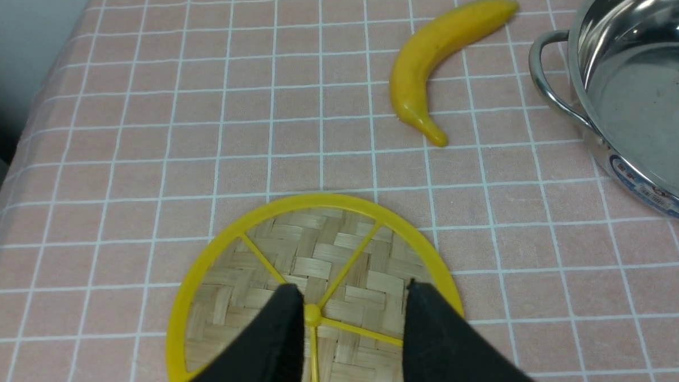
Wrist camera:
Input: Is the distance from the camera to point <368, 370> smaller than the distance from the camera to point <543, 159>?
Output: yes
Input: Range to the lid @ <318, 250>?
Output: 0.390 meters
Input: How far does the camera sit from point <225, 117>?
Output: 0.481 meters
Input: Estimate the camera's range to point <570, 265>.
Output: 0.401 meters
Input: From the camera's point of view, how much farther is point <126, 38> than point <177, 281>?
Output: 0.120 meters
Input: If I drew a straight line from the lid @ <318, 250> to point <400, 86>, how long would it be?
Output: 0.168 meters
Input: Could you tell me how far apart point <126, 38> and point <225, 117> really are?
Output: 0.151 meters
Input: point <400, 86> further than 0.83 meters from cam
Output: no
